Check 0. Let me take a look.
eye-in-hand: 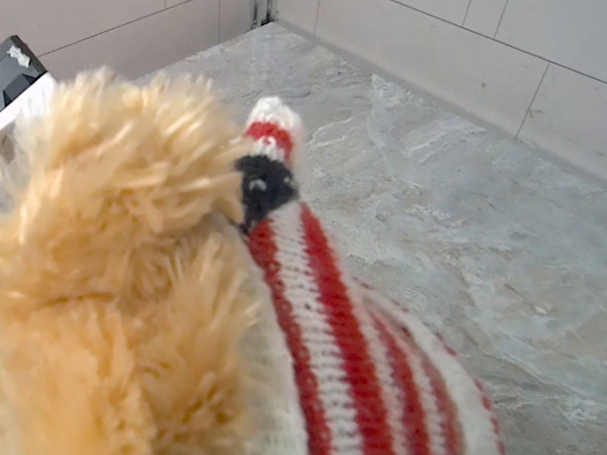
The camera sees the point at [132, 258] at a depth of 8.3 cm.
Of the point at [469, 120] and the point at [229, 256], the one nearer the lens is the point at [229, 256].
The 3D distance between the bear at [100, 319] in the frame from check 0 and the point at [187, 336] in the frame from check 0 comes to 1.3 cm.
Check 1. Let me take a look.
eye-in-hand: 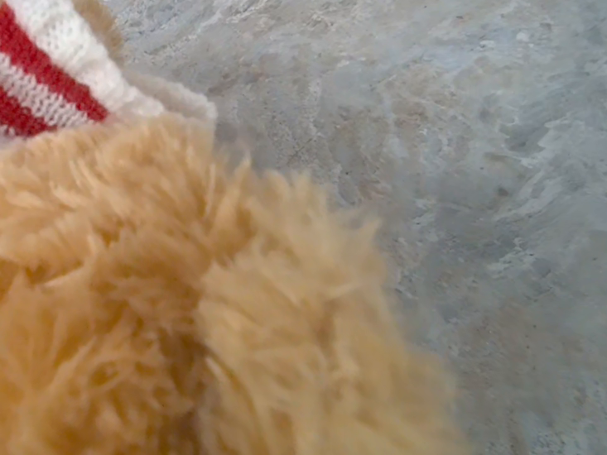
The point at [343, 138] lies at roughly 31.4 cm from the camera.
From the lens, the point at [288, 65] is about 33.5 cm away.
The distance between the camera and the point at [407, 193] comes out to 30.1 cm.
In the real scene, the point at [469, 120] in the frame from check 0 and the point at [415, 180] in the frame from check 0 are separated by 13.2 cm, point to point.
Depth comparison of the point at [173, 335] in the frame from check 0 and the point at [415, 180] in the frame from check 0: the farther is the point at [415, 180] in the frame from check 0.
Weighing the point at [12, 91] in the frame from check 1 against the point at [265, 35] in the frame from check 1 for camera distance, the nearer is the point at [12, 91] in the frame from check 1.
